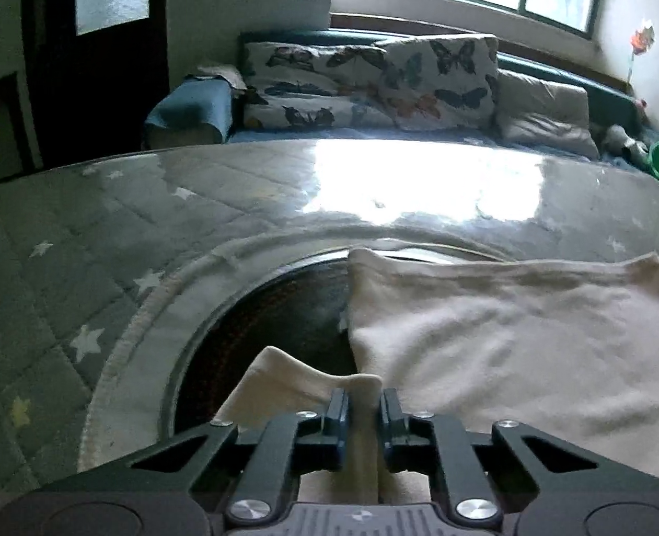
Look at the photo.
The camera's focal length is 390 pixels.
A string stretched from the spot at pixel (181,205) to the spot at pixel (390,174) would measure 193 mm.
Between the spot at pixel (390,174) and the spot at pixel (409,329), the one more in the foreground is the spot at pixel (409,329).
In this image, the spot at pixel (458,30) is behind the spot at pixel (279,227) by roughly 1493 mm.
